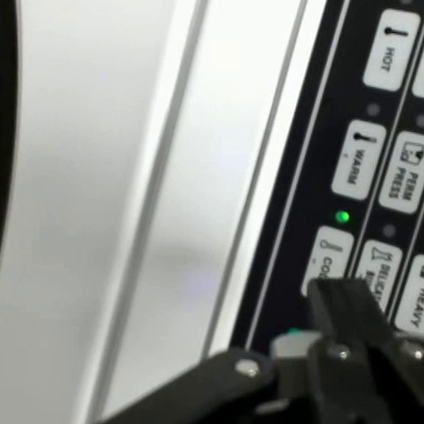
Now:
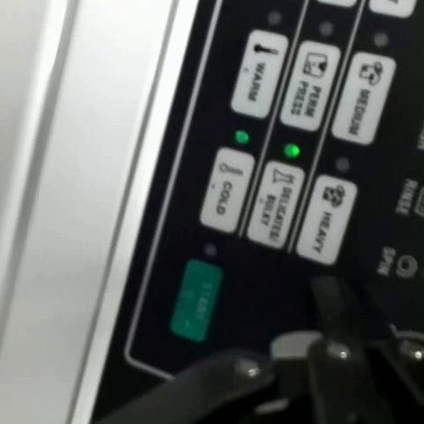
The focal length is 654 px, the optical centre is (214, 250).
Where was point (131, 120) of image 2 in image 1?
[234, 198]
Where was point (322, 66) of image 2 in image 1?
[418, 154]
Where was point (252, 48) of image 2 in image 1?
[352, 136]
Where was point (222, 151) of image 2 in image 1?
[322, 229]
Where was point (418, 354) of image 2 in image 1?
on the gripper
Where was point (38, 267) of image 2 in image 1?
[142, 329]
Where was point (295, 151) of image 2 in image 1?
[393, 232]
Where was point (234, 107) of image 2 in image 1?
[335, 189]
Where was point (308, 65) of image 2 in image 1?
[405, 153]
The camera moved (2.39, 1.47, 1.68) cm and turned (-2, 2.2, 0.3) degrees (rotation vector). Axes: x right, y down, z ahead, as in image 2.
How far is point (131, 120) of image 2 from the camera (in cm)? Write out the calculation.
Same point in image 1: (234, 198)
Lens distortion: small
With the camera's turn undone = (234, 198) rotated by (2, -2.2, -0.3) degrees = (209, 175)
Shift in x = 209 - 131 = 78 px
Pixels from centre = 209 - 214 = -5 px
Depth = (focal length * move right - pixels from centre * move ahead) / shift = (654 * 2.39 - (-5) * 1.68) / 78 = (1563.06 - (-8.4)) / 78 = 1571.46 / 78 = 20.1 cm
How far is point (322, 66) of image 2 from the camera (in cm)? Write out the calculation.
Same point in image 1: (418, 154)
Lens distortion: small
With the camera's turn undone = (418, 154) rotated by (2, -2.2, -0.3) degrees = (391, 131)
Shift in x = 391 - 322 = 69 px
Pixels from centre = 391 - 214 = 177 px
Depth = (focal length * move right - pixels from centre * move ahead) / shift = (654 * 2.39 - 177 * 1.68) / 69 = (1563.06 - 297.36) / 69 = 1265.7 / 69 = 18.3 cm
